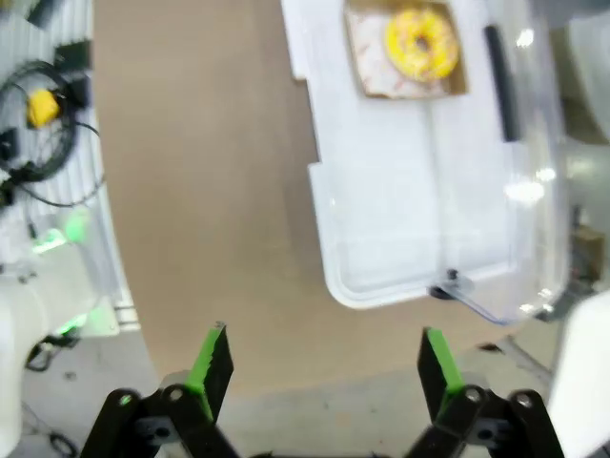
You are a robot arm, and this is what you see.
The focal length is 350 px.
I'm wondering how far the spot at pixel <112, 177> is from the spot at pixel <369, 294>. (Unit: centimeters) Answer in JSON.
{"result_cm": 35.4}

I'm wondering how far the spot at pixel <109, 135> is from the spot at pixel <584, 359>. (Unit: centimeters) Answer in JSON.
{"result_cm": 96.3}

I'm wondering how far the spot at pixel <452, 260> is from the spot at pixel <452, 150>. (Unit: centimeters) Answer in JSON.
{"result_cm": 14.6}

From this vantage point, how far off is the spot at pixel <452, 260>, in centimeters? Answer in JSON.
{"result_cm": 43.9}

